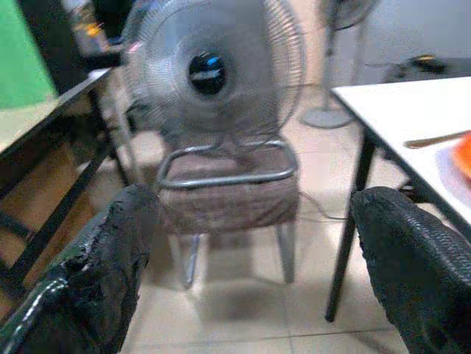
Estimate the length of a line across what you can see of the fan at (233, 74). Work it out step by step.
Physical size ≈ 43.5 cm
Edge pixels: (126, 74), (304, 74)
Size in pixels = 304 - 126 = 178 px
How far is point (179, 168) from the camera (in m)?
0.880
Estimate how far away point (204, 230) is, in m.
0.820
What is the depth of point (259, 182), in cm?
78.4
